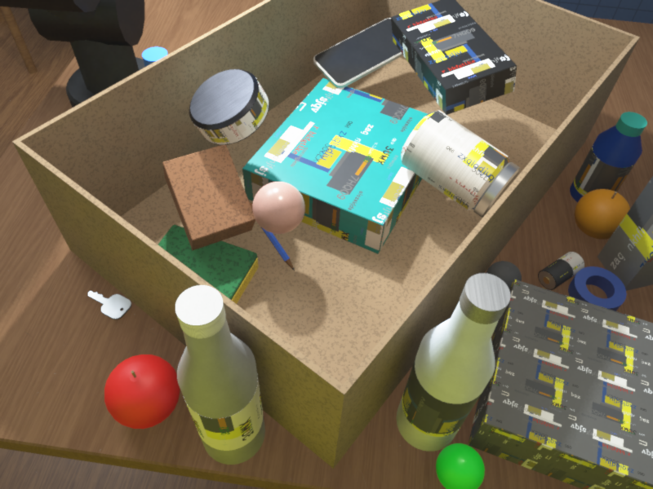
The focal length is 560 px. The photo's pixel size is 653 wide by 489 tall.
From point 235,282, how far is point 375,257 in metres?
0.17

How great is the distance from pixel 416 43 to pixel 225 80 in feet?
0.78

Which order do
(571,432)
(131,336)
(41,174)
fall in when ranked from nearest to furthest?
(571,432) < (41,174) < (131,336)

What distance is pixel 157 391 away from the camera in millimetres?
502

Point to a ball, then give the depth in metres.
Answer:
[459,467], 0.483 metres

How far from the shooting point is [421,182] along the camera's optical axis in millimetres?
751

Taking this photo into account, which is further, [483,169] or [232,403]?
[483,169]

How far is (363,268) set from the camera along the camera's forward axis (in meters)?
0.66

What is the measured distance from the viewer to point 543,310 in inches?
22.18

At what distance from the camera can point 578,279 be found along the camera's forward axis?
64.1 cm

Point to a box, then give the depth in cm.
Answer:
(453,55), 65.3 cm

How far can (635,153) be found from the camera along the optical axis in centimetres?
66.7

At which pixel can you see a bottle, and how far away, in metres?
[452,366], 0.413 metres

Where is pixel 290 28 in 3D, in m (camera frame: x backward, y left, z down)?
(-0.773, 0.049, -0.301)

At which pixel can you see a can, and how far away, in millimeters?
(228, 107), 594 millimeters

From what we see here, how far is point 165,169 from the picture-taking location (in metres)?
0.60

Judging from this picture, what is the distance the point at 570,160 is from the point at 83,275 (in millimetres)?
660

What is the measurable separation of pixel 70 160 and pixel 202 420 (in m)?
0.33

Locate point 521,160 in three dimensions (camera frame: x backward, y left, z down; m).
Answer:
(-0.786, -0.275, -0.119)

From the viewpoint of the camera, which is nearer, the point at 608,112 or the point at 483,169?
the point at 483,169

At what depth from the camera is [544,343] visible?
54.0 cm
